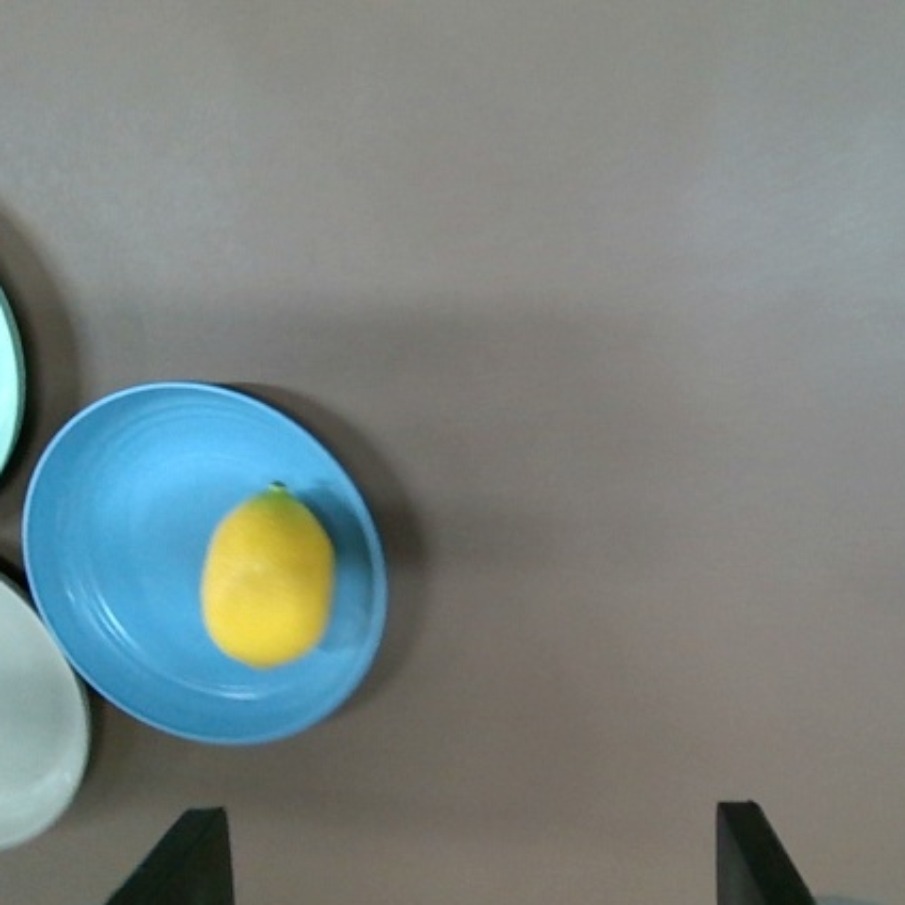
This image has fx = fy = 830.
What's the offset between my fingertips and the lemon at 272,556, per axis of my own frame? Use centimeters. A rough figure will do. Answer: Head 11 centimetres to the left, 1 centimetre up and 23 centimetres forward.
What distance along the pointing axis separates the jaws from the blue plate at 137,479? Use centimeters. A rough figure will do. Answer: Looks like 29 centimetres.
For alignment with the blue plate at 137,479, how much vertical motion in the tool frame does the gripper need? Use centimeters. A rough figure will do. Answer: Jog 5 centimetres up.
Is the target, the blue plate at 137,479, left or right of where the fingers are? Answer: Pretty sure it's left.
